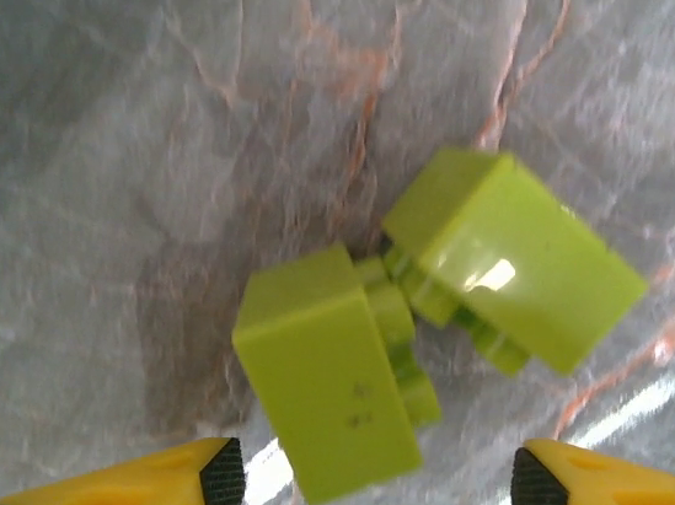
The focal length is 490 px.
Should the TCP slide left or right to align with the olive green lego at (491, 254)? right
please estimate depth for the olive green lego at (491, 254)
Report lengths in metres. 0.066 meters
